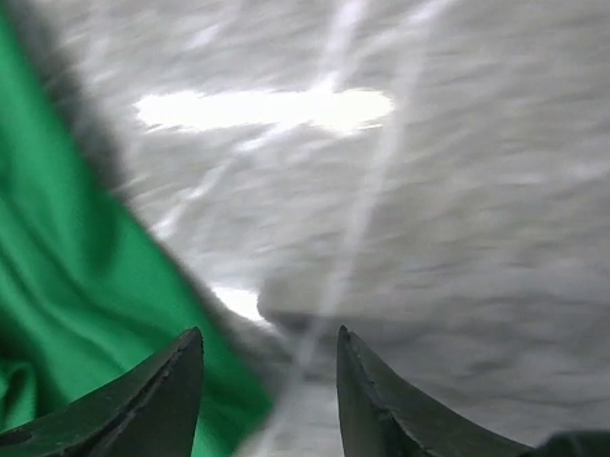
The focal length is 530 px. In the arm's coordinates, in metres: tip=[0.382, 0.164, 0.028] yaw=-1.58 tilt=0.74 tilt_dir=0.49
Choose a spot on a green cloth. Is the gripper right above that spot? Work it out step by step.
Green cloth: at (8, 286)
Where the gripper would land: (288, 326)
Error right in the picture ≈ -0.102 m
Error up in the picture ≈ 0.005 m
Picture right, in the arm's axes = (cos(yaw), sin(yaw)) = (cos(-1.58), sin(-1.58)) = (-0.009, -1.000)
Picture up, in the arm's axes = (-sin(yaw), cos(yaw)) = (1.000, -0.009)
Move = error right × picture right + error up × picture up = -0.102 × (-0.009, -1.000) + 0.005 × (1.000, -0.009) = (0.006, 0.102) m
Target = tip + move = (0.382, 0.164) + (0.006, 0.102) = (0.388, 0.266) m
Distance to move = √(0.006² + 0.102²) = 0.102 m
Lined up (within 0.02 m)? 0.102 ≥ 0.02, so no
